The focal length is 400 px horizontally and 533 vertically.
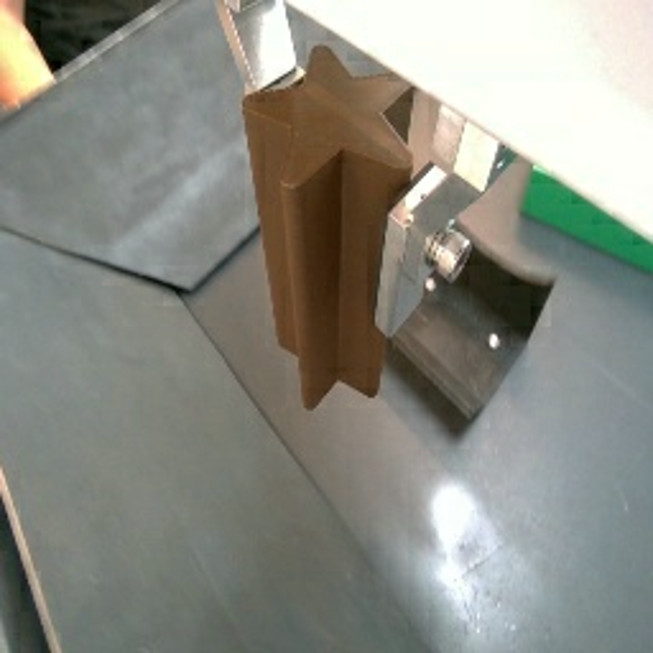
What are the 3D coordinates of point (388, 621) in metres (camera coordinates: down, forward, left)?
(0.159, 0.285, -0.050)

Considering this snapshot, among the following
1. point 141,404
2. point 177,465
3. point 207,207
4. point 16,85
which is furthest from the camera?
point 16,85

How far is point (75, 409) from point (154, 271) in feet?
0.60

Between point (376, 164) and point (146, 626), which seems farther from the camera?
point (146, 626)

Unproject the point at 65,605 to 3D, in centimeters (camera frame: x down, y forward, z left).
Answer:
(10.7, 20.1, 13.0)

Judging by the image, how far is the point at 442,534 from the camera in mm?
327

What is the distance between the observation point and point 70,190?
16.17 inches

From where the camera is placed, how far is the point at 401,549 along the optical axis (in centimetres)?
32.7

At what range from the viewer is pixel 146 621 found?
21.3cm

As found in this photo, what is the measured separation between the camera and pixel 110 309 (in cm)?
38.3

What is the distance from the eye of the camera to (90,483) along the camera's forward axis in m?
0.25

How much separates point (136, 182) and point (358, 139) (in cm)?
39.3

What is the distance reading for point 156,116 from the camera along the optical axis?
0.44 meters

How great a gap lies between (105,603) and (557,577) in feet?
1.03

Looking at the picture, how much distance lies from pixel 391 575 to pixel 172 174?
15.02 inches

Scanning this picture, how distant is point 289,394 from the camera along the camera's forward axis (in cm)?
39.6

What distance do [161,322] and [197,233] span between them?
3.82 inches

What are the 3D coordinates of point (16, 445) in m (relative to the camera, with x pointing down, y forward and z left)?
(0.056, 0.246, 0.189)

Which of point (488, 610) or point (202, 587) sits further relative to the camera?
point (488, 610)

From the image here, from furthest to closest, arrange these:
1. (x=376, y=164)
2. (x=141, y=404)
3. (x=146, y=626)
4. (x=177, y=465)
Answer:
(x=141, y=404) → (x=177, y=465) → (x=146, y=626) → (x=376, y=164)

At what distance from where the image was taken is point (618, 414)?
350 millimetres

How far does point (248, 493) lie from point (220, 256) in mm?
236

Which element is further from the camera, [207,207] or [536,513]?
[207,207]
